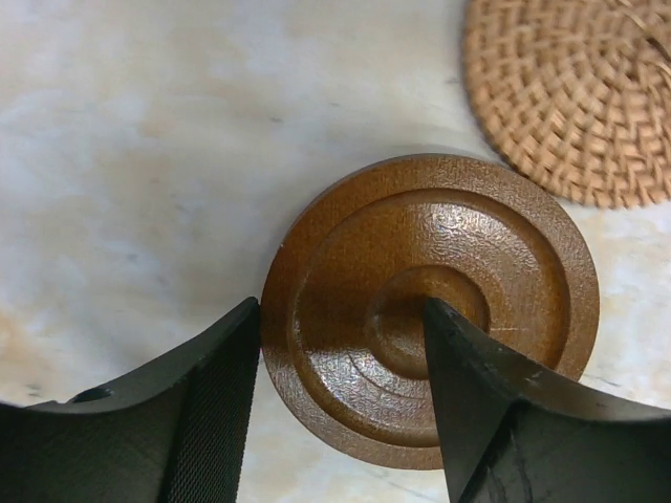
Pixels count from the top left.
Could you estimate how far the spot at pixel <558, 106> is from the camera?
1. 13.3 centimetres
2. 26.6 centimetres
3. 53.3 centimetres
Answer: 1. 13.3 centimetres
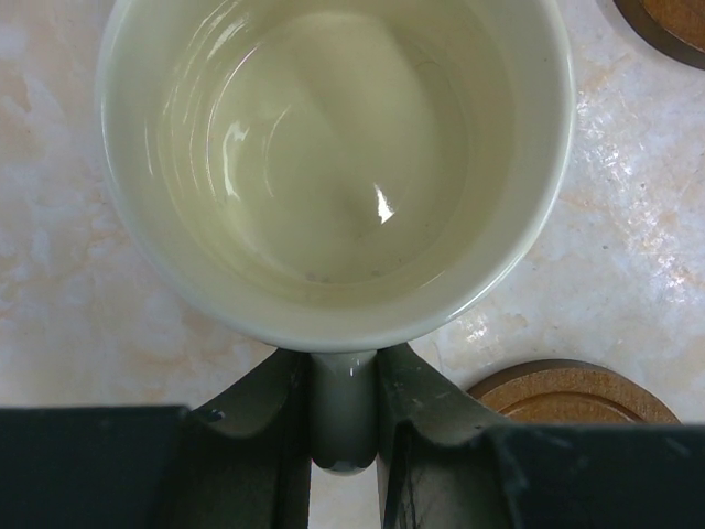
Could you estimate how far the spot at pixel <63, 255> is from the camera?
1. 8.8 centimetres
2. 86.5 centimetres
3. 40.4 centimetres
4. 18.9 centimetres
Answer: 4. 18.9 centimetres
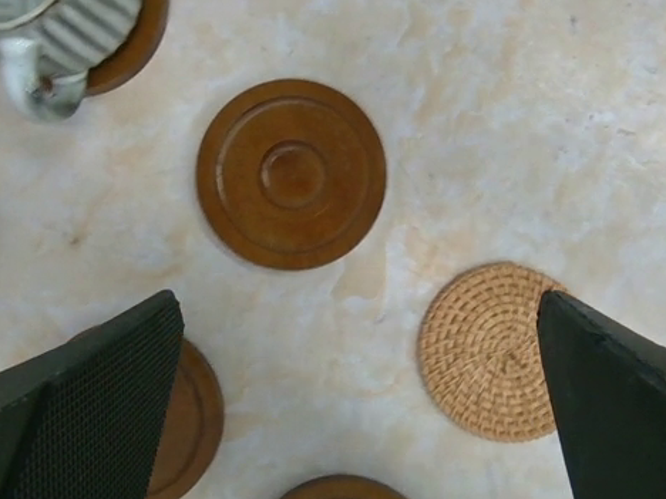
Could you estimate how far the spot at pixel <369, 174> is from the camera?
1. 68.8 centimetres
2. 34.7 centimetres
Answer: 2. 34.7 centimetres
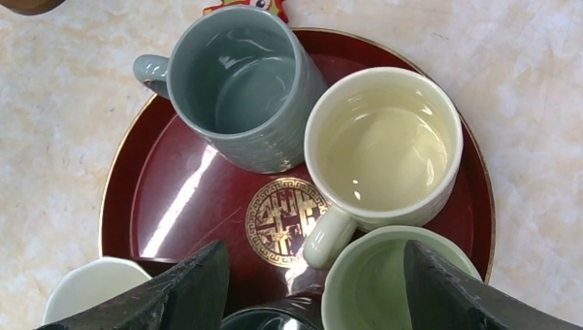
Could you estimate how far the spot at pixel <510, 327> is from the camera?
1. 7.0 centimetres
2. 4.6 centimetres
Answer: 1. 7.0 centimetres
